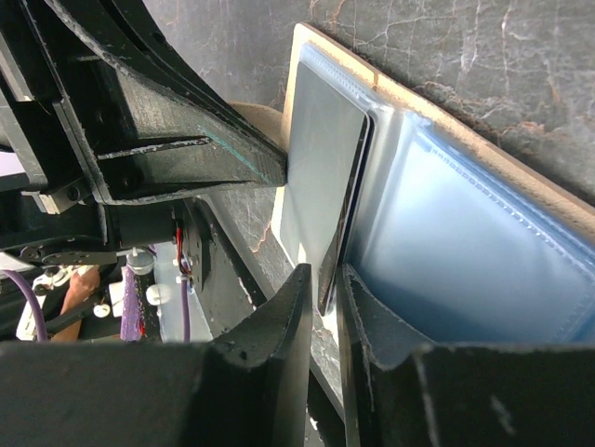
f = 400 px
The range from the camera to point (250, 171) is 177 mm.
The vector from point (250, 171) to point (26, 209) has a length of 266 mm.
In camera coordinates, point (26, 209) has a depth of 348 mm.
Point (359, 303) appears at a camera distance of 101 mm.
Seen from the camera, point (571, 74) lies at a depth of 72 mm.
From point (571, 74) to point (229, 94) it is 215 mm.
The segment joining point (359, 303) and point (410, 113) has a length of 52 mm.
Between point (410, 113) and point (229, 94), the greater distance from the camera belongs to point (229, 94).
